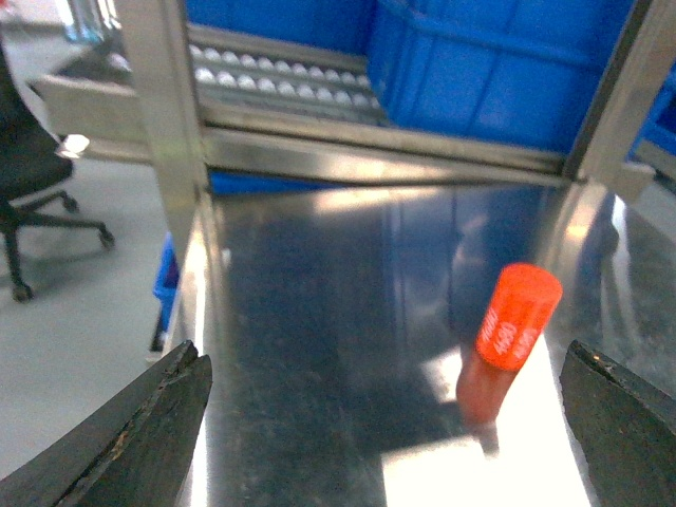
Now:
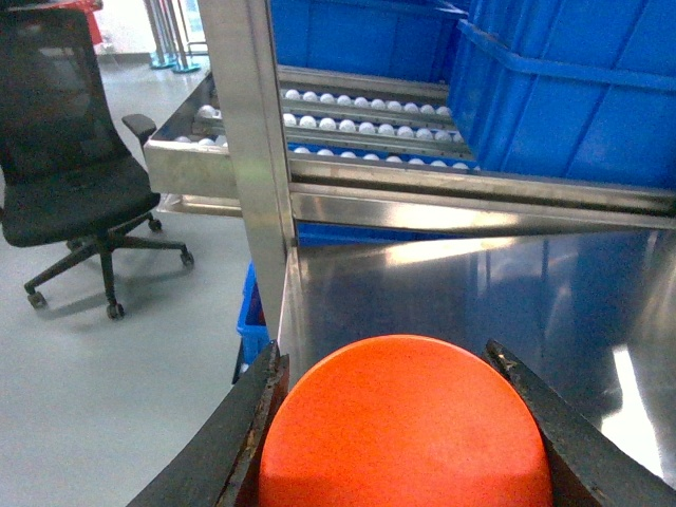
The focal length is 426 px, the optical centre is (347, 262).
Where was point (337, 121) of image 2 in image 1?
[258, 82]
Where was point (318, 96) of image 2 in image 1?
[241, 61]
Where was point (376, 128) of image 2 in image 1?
[296, 90]
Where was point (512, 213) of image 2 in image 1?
[420, 166]
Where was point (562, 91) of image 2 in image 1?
[462, 52]
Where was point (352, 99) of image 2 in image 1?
[274, 65]
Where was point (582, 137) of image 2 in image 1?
[482, 99]
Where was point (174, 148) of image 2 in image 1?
[75, 86]
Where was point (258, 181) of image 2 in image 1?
[166, 120]
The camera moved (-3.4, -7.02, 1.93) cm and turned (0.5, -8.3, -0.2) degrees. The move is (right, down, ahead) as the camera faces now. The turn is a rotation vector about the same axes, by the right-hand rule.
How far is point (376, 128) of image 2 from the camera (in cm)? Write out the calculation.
In image 1: (296, 90)
Lens distortion: small
With the camera's turn undone = (296, 90) rotated by (-0.5, 8.3, 0.2) degrees = (359, 95)
Disparity in y = 95 − 128 = -33 px
Pixels from centre = 95 − 262 = -167 px
Depth = (focal length × move down − pixels from centre × move ahead) ÷ disparity = (426 × (-7.02) − (-167) × 1.93) ÷ (-33) = (-2990.52 − (-322.31)) ÷ (-33) = -2668.21 ÷ (-33) = 80.9 cm
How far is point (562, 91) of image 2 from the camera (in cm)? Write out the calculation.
In image 1: (462, 52)
Lens distortion: small
With the camera's turn undone = (462, 52) rotated by (-0.5, 8.3, 0.2) degrees = (532, 46)
Disparity in y = 46 − 91 = -45 px
Pixels from centre = 46 − 262 = -216 px
Depth = (focal length × move down − pixels from centre × move ahead) ÷ disparity = (426 × (-7.02) − (-216) × 1.93) ÷ (-45) = (-2990.52 − (-416.88)) ÷ (-45) = -2573.64 ÷ (-45) = 57.2 cm
